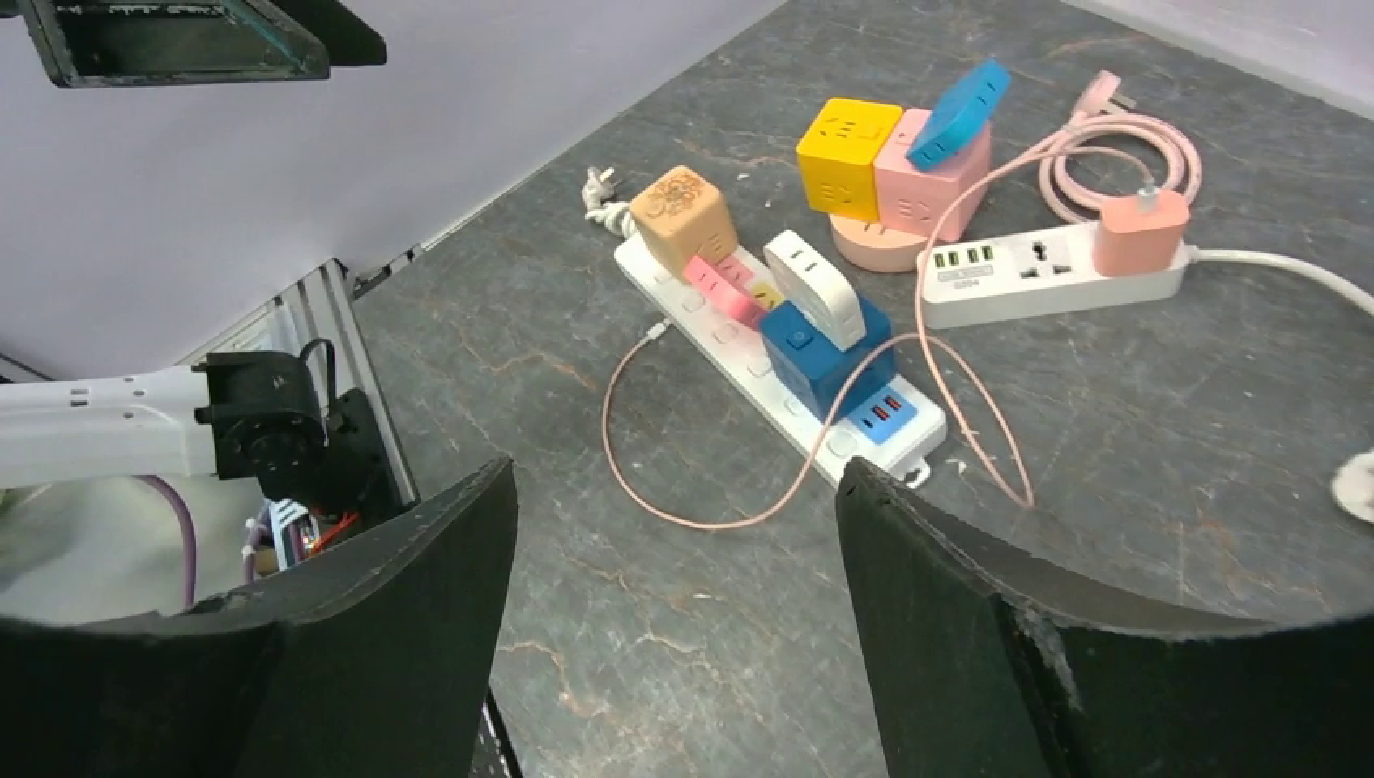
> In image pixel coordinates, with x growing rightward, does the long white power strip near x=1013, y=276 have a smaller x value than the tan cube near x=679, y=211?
No.
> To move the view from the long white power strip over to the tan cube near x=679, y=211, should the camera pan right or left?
Left.
